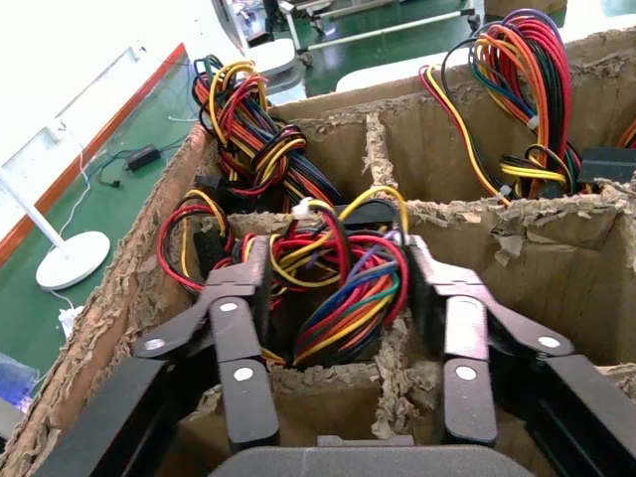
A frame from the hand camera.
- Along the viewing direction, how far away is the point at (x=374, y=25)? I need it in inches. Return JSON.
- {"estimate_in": 123.5}
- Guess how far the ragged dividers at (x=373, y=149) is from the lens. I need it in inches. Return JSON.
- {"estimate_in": 8.6}
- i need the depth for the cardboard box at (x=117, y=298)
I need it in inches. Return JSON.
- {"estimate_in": 6.5}
